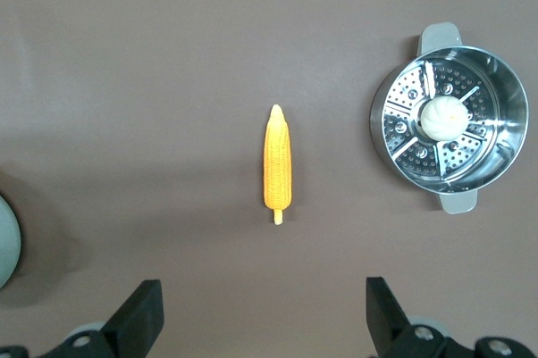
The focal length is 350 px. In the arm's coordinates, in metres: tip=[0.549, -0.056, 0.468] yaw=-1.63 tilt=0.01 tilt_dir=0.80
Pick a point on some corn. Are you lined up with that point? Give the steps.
Corn: at (278, 170)
Spot straight below the gripper: (281, 165)
Offset right in the picture ≈ -0.006 m
Offset up in the picture ≈ -0.008 m
Picture right, in the arm's axes = (cos(yaw), sin(yaw)) = (cos(-1.63), sin(-1.63)) = (-0.059, -0.998)
Picture up, in the arm's axes = (-sin(yaw), cos(yaw)) = (0.998, -0.059)
Move = offset right × picture right + offset up × picture up = -0.006 × (-0.059, -0.998) + (-0.008) × (0.998, -0.059) = (-0.008, 0.006) m
Target = tip + move = (0.549, -0.056) + (-0.008, 0.006) = (0.541, -0.050) m
Distance to move = √((-0.008)² + 0.006²) = 0.010 m
Lined up (within 0.02 m)? 0.010 < 0.02, so yes
